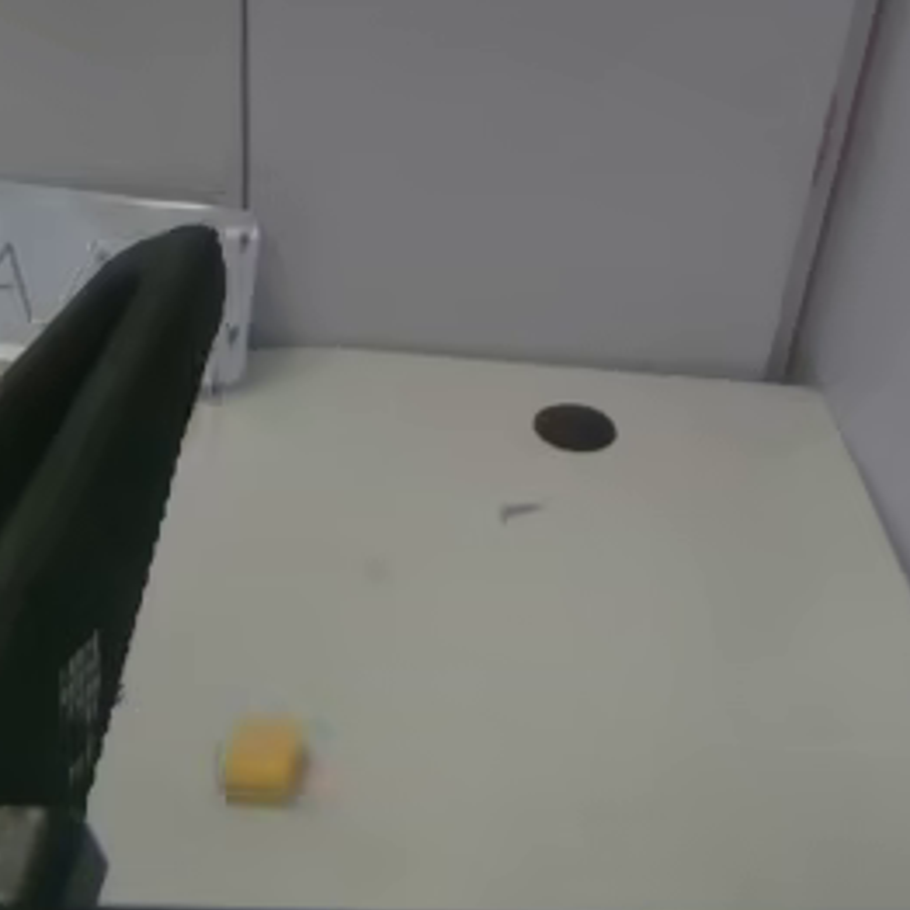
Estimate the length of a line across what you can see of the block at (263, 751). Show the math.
True size ≈ 4.0 cm
Opposite edges: (263, 717), (263, 804)
Size in pixels = 804 - 717 = 87 px
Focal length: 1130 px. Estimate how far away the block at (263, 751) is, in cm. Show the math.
Depth = focal length × true size / size in pixels = 1130 × 4.0 / 87 = 52.0 cm
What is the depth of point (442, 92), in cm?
76.7
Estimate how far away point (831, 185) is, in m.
0.842
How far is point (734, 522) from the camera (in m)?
0.732
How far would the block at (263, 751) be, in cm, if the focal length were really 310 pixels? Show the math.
Depth = focal length × true size / size in pixels = 310 × 4.0 / 87 = 14.3 cm
